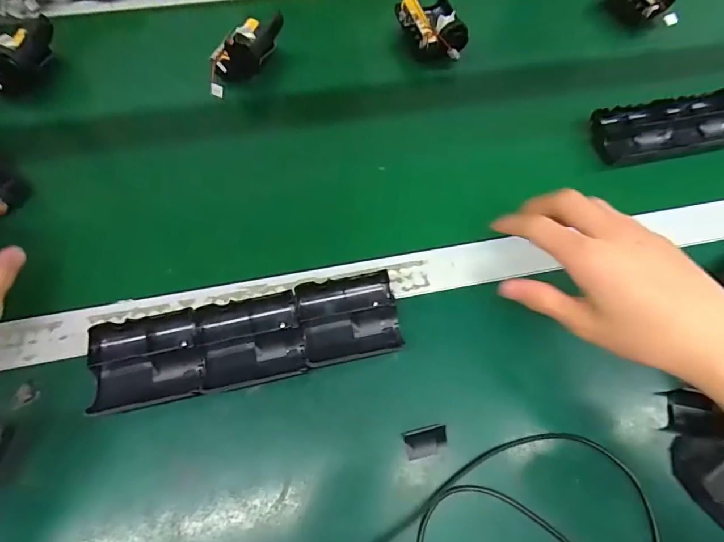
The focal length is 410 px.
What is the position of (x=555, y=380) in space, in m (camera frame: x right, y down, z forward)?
(0.160, 0.090, 0.338)

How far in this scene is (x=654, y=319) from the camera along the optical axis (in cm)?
23.1

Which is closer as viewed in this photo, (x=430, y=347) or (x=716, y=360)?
(x=716, y=360)

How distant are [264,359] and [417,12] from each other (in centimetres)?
42.8

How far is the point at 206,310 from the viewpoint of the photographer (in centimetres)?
32.7

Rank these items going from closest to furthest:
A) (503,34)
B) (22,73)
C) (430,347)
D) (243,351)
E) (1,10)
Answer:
(243,351), (430,347), (22,73), (1,10), (503,34)

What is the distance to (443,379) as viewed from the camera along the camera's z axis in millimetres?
354

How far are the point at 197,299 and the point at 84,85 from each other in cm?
36.7

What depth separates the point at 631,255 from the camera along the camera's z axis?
0.239 meters

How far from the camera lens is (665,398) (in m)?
0.334

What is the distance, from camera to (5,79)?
0.440 meters

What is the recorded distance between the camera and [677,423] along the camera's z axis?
0.321m

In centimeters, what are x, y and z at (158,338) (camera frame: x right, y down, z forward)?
(-15.8, 5.3, 31.9)

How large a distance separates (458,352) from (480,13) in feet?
2.915

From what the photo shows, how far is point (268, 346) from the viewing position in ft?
1.078

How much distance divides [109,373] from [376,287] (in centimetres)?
21.9

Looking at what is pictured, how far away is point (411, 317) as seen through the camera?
360 mm

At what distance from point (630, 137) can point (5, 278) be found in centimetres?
57.7

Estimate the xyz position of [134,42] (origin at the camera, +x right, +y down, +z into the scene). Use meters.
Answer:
(-0.311, -0.313, 0.561)

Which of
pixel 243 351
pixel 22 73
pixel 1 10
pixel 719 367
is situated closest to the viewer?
pixel 719 367

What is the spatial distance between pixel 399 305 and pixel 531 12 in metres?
0.908

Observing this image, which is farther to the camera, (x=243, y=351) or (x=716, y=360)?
(x=243, y=351)

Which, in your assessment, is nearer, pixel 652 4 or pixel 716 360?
pixel 716 360
